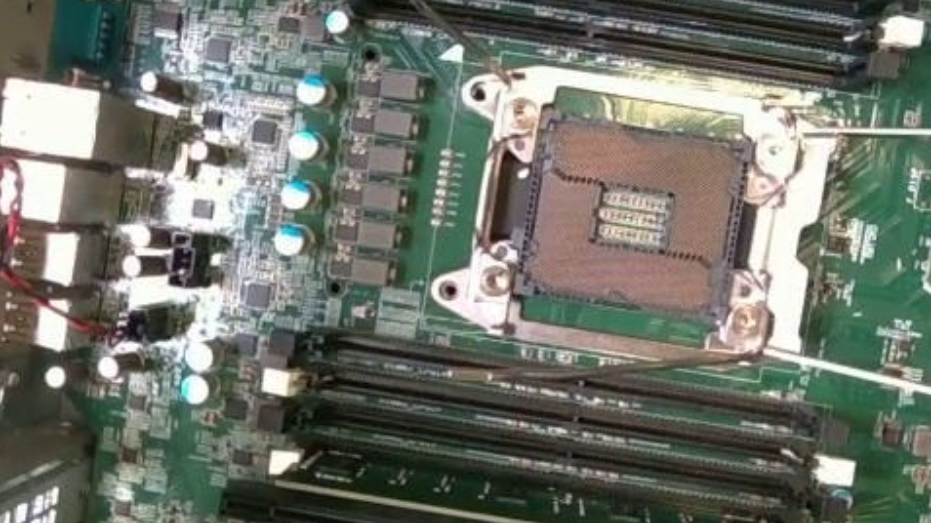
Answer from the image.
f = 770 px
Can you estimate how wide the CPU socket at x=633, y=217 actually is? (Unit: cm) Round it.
6
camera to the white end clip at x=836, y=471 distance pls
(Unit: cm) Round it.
20
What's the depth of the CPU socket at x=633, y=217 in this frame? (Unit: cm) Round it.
22
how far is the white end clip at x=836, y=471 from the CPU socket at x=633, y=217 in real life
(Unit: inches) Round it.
3
